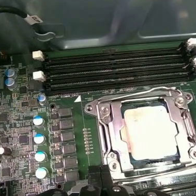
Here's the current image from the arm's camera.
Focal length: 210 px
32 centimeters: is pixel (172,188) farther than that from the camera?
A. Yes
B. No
B
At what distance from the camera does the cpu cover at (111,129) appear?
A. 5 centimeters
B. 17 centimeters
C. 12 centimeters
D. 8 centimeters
B
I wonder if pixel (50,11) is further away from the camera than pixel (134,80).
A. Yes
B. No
B
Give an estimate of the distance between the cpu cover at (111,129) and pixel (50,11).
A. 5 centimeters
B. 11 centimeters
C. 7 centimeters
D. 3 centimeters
B
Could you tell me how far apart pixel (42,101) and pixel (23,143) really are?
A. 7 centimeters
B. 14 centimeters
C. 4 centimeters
C
